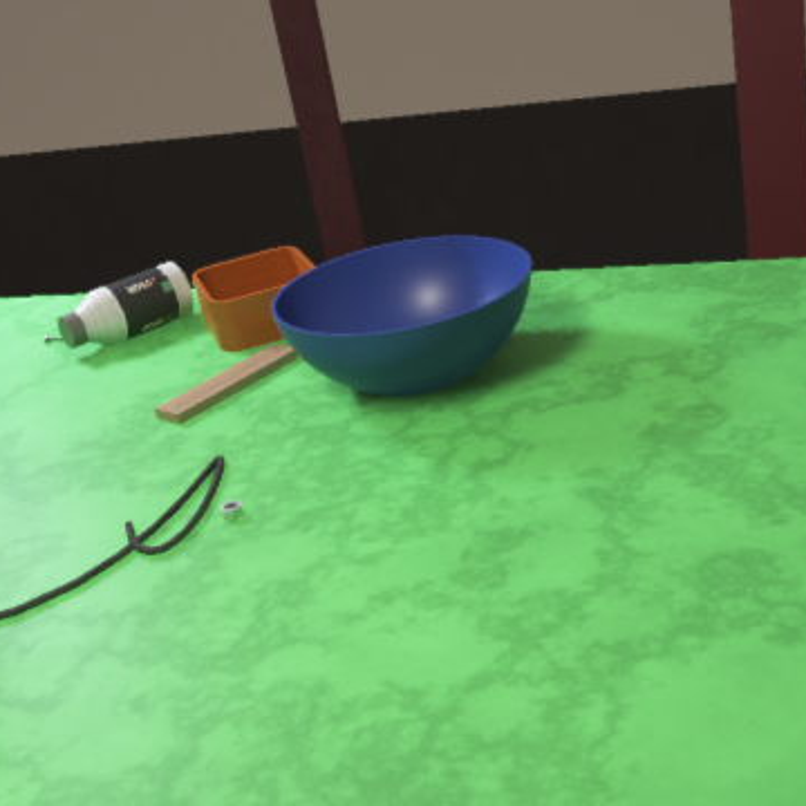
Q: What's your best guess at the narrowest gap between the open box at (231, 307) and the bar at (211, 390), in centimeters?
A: 2.7 centimetres
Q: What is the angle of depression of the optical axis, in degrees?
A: 24°
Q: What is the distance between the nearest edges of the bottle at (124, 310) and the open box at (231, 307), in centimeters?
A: 0.8 centimetres
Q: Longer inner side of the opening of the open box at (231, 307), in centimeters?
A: 10.2 centimetres
